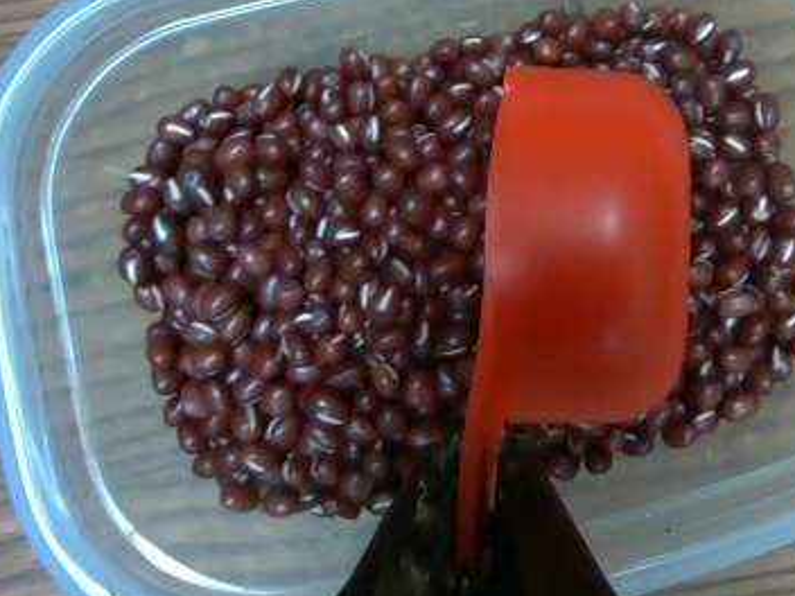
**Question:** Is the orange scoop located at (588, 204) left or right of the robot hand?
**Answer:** right

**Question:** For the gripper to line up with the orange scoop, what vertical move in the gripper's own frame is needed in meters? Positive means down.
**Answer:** -0.032

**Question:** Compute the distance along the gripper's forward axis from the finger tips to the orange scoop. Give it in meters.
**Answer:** 0.016

